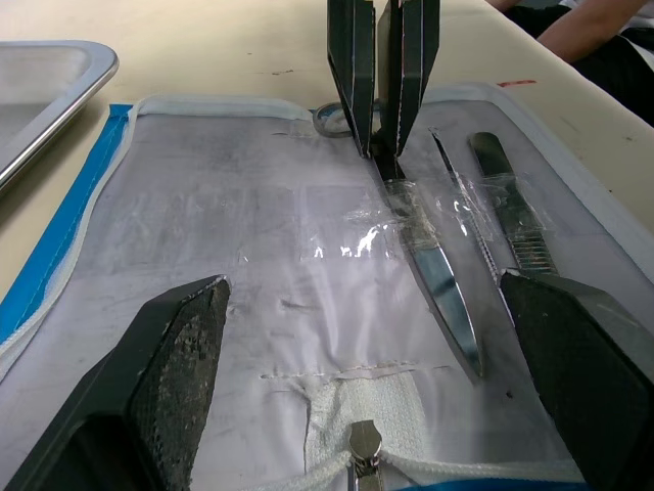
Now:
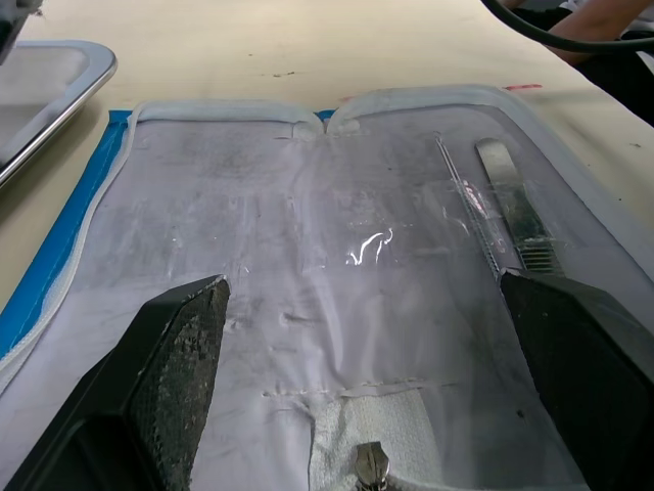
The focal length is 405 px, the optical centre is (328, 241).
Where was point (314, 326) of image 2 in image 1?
[310, 313]
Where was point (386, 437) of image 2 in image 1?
[379, 416]
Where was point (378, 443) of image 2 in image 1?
[371, 422]
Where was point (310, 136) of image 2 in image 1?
[307, 132]
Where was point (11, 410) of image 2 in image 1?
[17, 391]
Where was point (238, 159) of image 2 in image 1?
[237, 153]
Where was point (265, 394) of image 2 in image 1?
[262, 376]
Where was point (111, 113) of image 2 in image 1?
[112, 106]
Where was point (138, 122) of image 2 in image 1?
[138, 116]
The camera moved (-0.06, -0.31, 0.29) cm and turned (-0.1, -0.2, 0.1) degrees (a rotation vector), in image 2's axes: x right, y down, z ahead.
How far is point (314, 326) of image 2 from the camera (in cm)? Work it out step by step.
In image 1: (310, 313)
Lens distortion: small
With the camera's turn undone = (310, 313) rotated by (0.1, 0.2, -0.1) degrees = (312, 312)
Disparity in y = 312 - 326 = -14 px
Pixels from centre = 312 - 241 = 71 px
Depth = (focal length · move down - pixels from centre · move ahead) / disparity = (405 · (-0.31) - 71 · 0.29) / (-14) = (-125.55 - 20.59) / (-14) = -146.14 / (-14) = 10.4 cm
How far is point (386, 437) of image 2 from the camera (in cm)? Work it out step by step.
In image 1: (379, 416)
Lens distortion: small
With the camera's turn undone = (379, 416) rotated by (0.1, 0.2, -0.1) degrees = (381, 415)
Disparity in y = 415 - 437 = -22 px
Pixels from centre = 415 - 241 = 174 px
Depth = (focal length · move down - pixels from centre · move ahead) / disparity = (405 · (-0.31) - 174 · 0.29) / (-22) = (-125.55 - 50.46) / (-22) = -176.01 / (-22) = 8.0 cm
